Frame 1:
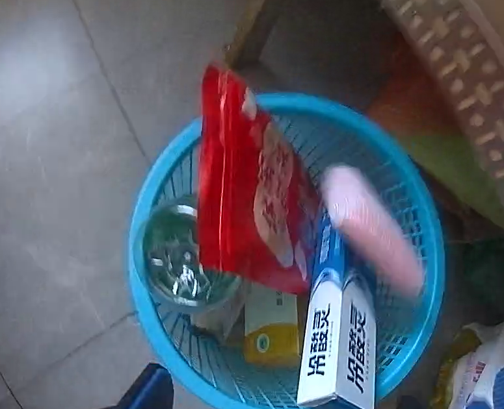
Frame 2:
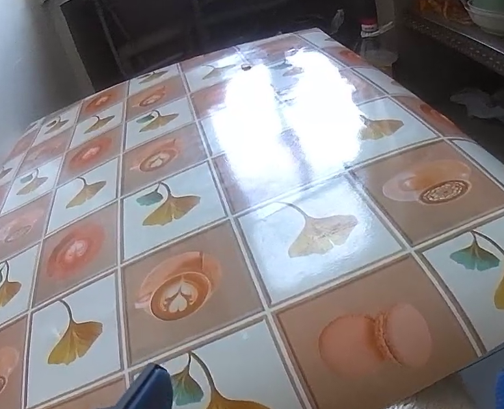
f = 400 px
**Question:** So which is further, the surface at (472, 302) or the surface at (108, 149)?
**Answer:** the surface at (108, 149)

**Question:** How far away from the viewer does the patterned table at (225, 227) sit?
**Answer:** 30.0 centimeters

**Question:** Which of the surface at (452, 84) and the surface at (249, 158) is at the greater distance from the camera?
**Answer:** the surface at (452, 84)

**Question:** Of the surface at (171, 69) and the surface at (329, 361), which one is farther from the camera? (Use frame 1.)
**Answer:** the surface at (171, 69)

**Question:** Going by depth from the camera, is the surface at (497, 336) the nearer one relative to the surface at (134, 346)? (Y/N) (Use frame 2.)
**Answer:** Y

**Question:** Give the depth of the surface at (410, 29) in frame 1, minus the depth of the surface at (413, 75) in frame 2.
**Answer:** -92.8 centimeters

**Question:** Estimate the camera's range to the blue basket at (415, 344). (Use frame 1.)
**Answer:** 28.4 centimeters

